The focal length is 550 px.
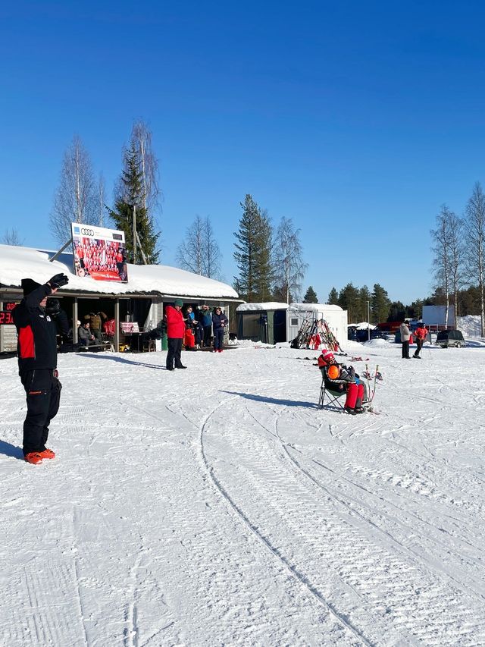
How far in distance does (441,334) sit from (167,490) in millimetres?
27116

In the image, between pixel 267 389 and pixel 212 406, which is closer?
pixel 212 406

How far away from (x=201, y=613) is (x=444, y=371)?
43.9 feet

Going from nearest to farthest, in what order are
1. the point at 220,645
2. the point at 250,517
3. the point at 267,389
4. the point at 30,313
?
the point at 220,645
the point at 250,517
the point at 30,313
the point at 267,389

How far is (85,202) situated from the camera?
32906 mm

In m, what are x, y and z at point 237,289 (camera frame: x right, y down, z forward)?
(-0.46, -3.16, 51.03)

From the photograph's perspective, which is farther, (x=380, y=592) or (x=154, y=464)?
(x=154, y=464)

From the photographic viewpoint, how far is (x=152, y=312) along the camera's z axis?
2005 cm

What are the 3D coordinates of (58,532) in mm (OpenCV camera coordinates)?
(-1216, 1384, 3648)

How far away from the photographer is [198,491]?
4578 mm

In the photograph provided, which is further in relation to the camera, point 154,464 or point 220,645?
point 154,464

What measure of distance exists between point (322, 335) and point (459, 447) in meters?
17.9

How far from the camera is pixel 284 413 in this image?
27.3ft

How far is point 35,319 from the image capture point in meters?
5.07

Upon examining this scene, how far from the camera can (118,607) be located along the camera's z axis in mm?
2744

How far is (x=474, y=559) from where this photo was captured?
3.38m

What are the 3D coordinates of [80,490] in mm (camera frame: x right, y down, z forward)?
(-1324, 1364, 4512)

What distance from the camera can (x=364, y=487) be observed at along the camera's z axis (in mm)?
4781

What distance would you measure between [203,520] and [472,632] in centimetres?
190

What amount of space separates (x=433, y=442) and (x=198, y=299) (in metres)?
16.1

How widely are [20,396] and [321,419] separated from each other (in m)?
5.09

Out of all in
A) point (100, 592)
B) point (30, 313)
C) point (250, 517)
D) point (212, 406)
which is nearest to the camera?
point (100, 592)

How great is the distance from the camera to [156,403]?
29.6 ft
